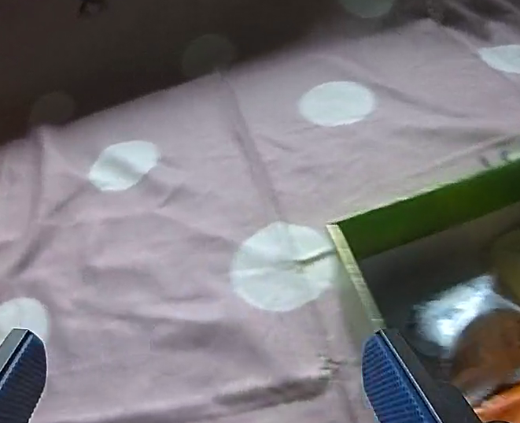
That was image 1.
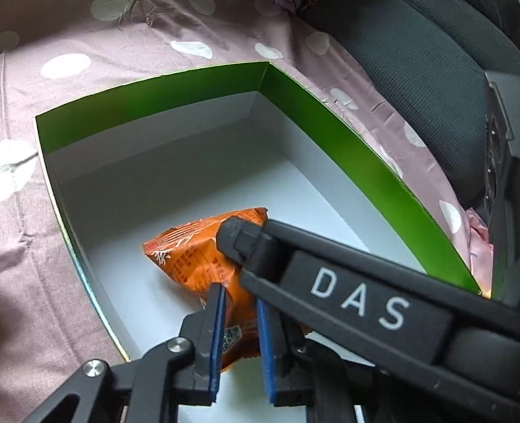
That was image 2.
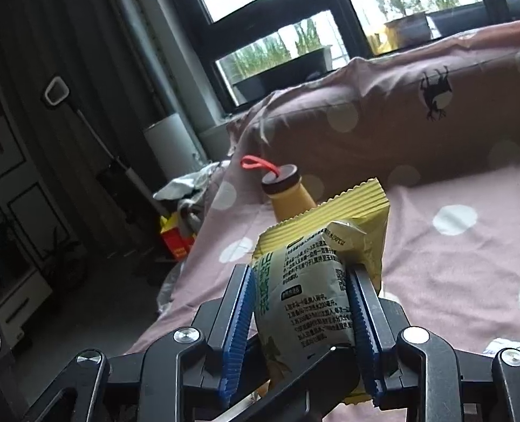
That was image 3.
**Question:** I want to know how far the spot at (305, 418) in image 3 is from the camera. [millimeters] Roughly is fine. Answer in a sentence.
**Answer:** In camera coordinates, the spot at (305, 418) in image 3 has a depth of 75 millimetres.

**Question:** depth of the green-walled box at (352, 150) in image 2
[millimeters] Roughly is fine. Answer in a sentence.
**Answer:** From where the picture was taken, the green-walled box at (352, 150) in image 2 is about 211 millimetres away.

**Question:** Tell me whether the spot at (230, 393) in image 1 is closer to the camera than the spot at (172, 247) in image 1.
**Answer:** yes

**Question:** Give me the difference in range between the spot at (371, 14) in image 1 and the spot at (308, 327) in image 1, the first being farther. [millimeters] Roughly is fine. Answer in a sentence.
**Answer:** Measured from the camera, the spot at (371, 14) in image 1 sits behind the spot at (308, 327) in image 1 by 231 millimetres.

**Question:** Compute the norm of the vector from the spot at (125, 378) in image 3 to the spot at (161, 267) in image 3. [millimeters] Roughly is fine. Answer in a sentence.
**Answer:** A string stretched from the spot at (125, 378) in image 3 to the spot at (161, 267) in image 3 would measure 1592 millimetres.

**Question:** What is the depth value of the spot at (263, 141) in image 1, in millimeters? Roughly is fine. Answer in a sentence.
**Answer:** The depth of the spot at (263, 141) in image 1 is 407 millimetres.

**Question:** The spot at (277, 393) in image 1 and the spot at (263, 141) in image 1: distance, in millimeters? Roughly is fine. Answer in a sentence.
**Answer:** The distance from the spot at (277, 393) in image 1 to the spot at (263, 141) in image 1 is 223 millimetres.

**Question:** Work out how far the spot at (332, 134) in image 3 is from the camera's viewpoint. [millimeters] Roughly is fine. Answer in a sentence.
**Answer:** From the lens, the spot at (332, 134) in image 3 is about 648 millimetres away.

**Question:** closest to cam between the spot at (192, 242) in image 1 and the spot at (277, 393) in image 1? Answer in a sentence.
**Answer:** Of the spot at (277, 393) in image 1 and the spot at (192, 242) in image 1, the one nearer the lens is the spot at (277, 393) in image 1.

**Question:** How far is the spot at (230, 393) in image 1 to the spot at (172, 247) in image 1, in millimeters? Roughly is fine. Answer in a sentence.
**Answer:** The spot at (172, 247) in image 1 lies at a distance from the spot at (230, 393) in image 1 of about 125 millimetres.

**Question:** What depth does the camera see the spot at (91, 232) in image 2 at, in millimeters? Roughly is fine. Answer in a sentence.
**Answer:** Seen from the camera, the spot at (91, 232) in image 2 lies at a depth of 158 millimetres.

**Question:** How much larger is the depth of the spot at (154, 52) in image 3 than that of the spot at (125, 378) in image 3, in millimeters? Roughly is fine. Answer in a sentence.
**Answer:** The spot at (154, 52) in image 3 is farther from the camera than the spot at (125, 378) in image 3 by 1181 millimetres.

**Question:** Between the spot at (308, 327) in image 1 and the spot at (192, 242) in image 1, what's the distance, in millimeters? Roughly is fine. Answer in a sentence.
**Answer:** The spot at (308, 327) in image 1 and the spot at (192, 242) in image 1 are 110 millimetres apart.

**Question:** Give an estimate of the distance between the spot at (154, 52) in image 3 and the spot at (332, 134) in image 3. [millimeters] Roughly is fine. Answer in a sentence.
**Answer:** Going straight from the spot at (154, 52) in image 3 to the spot at (332, 134) in image 3 covers 992 millimetres.

